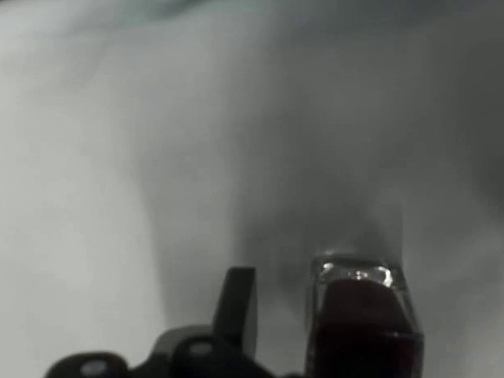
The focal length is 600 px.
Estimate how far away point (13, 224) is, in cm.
17.8
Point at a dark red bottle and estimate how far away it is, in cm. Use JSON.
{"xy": [364, 339], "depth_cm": 13.6}
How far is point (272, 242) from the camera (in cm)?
17.7
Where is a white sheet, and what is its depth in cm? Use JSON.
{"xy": [7, 275], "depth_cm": 18.2}
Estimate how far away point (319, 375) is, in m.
0.140
